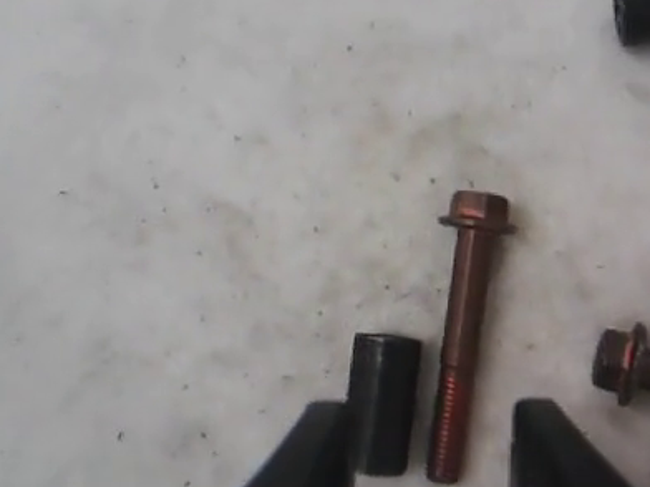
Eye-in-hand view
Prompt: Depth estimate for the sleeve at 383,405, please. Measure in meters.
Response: approximately 0.203 m

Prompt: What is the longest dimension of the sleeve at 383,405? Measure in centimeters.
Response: approximately 3.5 cm

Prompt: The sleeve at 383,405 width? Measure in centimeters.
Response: approximately 1.8 cm

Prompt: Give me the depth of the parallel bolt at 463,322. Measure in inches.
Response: approximately 8.2 in

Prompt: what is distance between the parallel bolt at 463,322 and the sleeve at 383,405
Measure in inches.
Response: approximately 1.1 in

